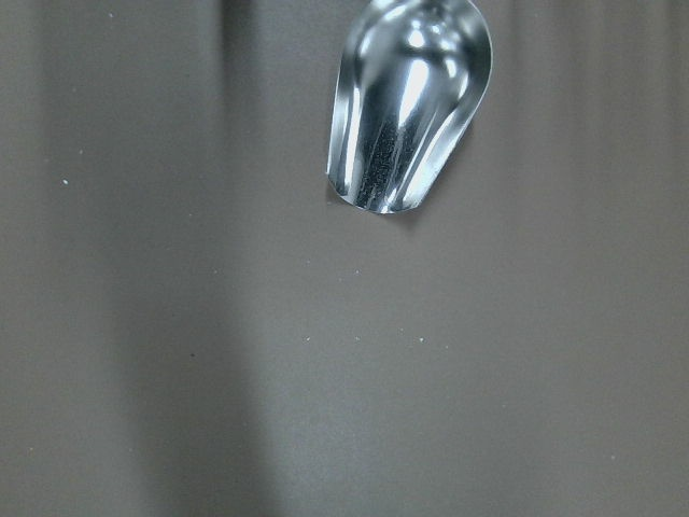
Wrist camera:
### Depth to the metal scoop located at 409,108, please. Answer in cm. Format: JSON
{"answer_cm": 33.4}

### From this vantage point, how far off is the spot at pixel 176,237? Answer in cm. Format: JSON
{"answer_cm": 35.1}

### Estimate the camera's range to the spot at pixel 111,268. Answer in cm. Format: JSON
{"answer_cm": 34.9}

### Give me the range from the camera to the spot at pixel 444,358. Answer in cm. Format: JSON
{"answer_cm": 36.9}

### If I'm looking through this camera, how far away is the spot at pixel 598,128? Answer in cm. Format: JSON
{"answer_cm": 36.7}

